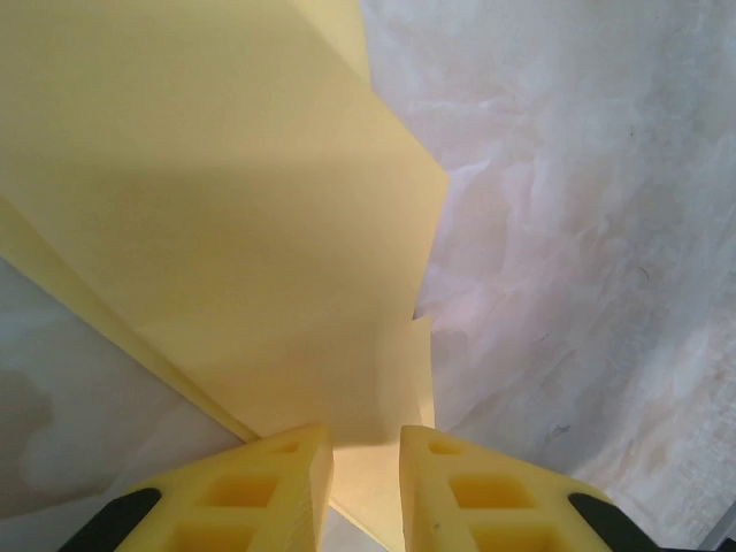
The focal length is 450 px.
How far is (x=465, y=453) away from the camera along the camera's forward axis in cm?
7.6

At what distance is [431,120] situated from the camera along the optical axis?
0.09 metres

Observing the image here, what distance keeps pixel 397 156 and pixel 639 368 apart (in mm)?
157

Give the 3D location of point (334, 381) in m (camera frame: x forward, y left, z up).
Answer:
(0.091, 0.005, -0.020)

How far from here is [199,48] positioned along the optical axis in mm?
62

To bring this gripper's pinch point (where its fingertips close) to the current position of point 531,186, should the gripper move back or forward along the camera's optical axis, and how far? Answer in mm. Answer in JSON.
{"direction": "forward", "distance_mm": 18}

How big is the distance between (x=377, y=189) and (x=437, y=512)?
2.15 inches

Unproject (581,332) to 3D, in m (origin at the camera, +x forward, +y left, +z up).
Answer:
(0.146, -0.072, -0.017)

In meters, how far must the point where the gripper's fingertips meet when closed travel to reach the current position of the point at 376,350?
0.02

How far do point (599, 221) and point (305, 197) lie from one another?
99mm

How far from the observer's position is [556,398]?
0.15 meters

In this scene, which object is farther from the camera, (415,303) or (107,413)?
(415,303)

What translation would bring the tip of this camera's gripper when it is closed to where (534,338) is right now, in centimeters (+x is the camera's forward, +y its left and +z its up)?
(3.7, -4.9, 1.7)

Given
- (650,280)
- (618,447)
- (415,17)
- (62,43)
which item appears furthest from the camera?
(618,447)

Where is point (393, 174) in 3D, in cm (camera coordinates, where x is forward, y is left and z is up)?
(8.6, -0.6, 2.0)

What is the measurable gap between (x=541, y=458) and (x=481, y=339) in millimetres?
66

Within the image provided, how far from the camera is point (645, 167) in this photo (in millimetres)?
142

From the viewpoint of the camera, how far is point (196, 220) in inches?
2.67

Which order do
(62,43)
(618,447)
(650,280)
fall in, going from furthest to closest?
(618,447) → (650,280) → (62,43)

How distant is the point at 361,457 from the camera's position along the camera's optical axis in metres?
0.10

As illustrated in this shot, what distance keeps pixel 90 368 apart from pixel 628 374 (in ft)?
0.61

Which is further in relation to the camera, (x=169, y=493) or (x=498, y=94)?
(x=498, y=94)

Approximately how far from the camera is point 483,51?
3.59 inches

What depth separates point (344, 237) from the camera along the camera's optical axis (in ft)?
0.27

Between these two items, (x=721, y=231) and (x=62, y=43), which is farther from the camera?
(x=721, y=231)

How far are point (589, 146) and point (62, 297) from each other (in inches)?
4.91

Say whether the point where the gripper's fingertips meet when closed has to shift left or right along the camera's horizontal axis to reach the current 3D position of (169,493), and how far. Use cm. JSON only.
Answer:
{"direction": "left", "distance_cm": 2.7}
